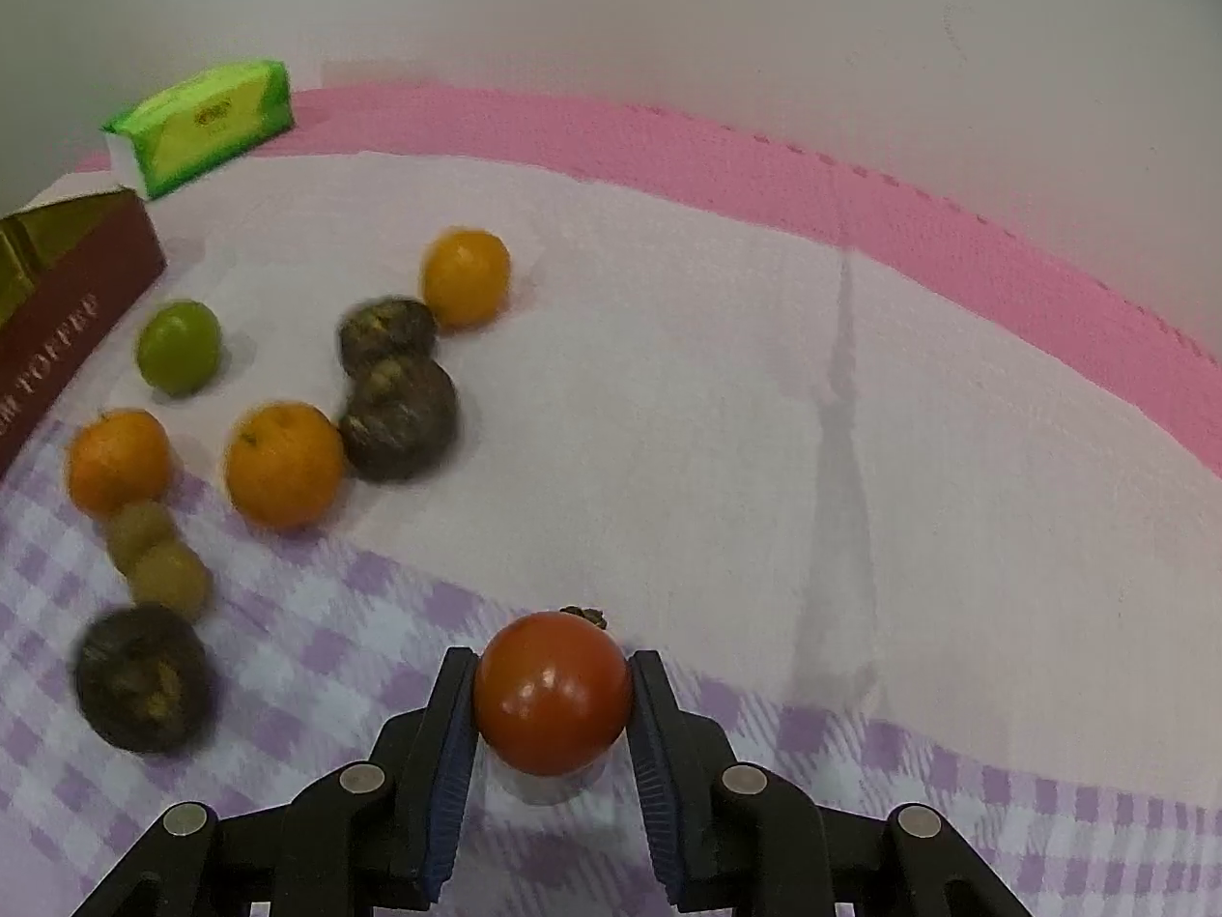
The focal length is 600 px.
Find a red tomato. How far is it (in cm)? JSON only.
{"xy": [552, 693], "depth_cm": 10.2}
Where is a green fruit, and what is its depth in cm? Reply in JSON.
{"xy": [178, 347], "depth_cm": 18.6}
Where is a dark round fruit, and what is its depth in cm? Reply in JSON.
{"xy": [141, 679], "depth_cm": 11.4}
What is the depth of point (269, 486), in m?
0.152
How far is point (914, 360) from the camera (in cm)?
22.6
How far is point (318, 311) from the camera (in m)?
0.230
